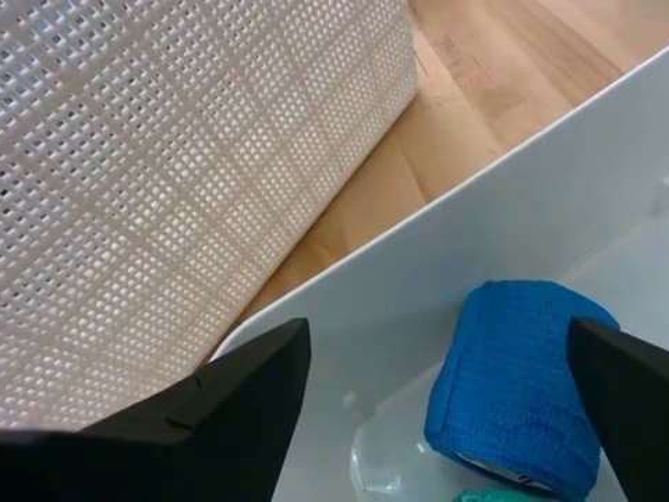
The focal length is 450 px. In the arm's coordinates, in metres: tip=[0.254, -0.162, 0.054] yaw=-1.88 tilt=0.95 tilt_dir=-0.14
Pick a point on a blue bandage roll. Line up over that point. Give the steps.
Blue bandage roll: at (516, 391)
Going straight down, the gripper lands at: (458, 372)
Offset right in the picture: about 0.016 m
Offset up in the picture: about -0.007 m
Picture right, in the arm's axes = (cos(yaw), sin(yaw)) = (cos(-1.88), sin(-1.88)) = (-0.304, -0.953)
Picture up, in the arm's axes = (-sin(yaw), cos(yaw)) = (0.953, -0.304)
Move = offset right * picture right + offset up * picture up = 0.016 * (-0.304, -0.953) + (-0.007) * (0.953, -0.304) = (-0.012, -0.013) m
Goal = tip + move = (0.254, -0.162) + (-0.012, -0.013) = (0.242, -0.175) m
Distance to move = sqrt((-0.012)^2 + (-0.013)^2) = 0.018 m
Lined up to begin with (within 0.02 m)? 0.018 < 0.02, so yes
